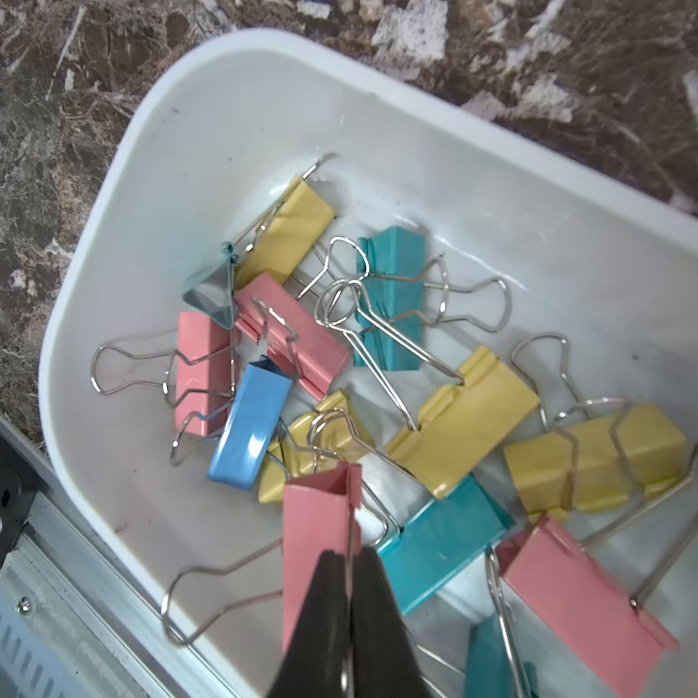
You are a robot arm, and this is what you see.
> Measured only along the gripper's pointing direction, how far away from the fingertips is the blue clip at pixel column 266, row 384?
about 3.0in
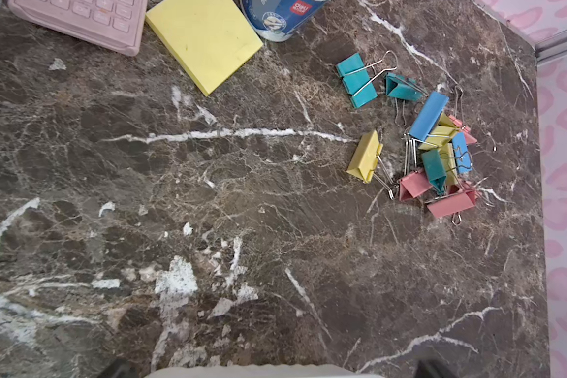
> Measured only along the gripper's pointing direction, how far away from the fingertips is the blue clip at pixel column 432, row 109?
about 12.0in
